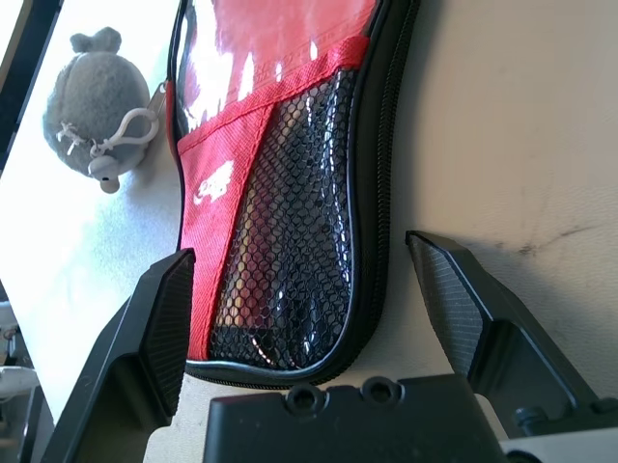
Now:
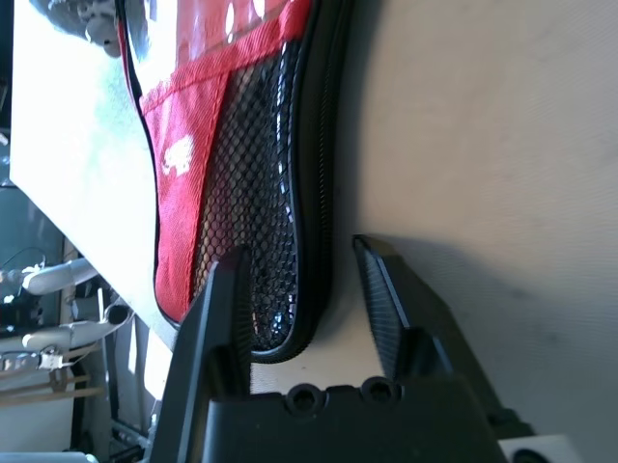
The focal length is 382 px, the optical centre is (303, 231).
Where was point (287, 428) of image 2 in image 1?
on the gripper
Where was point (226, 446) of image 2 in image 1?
on the gripper
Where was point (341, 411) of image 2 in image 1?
on the gripper
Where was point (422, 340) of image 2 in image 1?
on the gripper
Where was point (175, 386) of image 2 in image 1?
on the gripper
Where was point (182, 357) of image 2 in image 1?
on the gripper
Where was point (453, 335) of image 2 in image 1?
on the gripper
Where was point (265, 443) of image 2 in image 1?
on the gripper
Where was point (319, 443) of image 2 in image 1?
on the gripper
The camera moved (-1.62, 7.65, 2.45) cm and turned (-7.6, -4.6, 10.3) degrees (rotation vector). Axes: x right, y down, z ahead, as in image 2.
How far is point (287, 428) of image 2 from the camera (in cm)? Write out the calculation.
In image 1: it moves with the camera, so can't triangulate
Depth by eye: about 6.0 cm
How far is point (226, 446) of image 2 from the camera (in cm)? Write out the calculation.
In image 1: it moves with the camera, so can't triangulate
Depth by eye: about 5.9 cm
